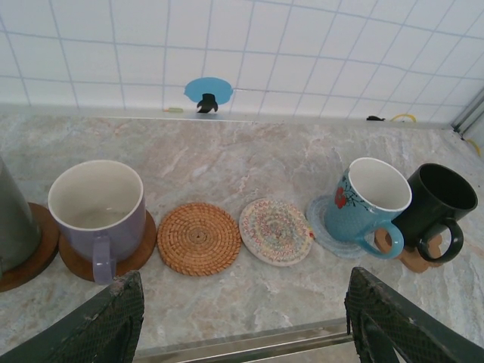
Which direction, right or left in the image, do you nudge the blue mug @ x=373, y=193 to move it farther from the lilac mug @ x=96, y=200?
right

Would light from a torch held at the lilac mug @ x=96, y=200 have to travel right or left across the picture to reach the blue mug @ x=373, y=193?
right

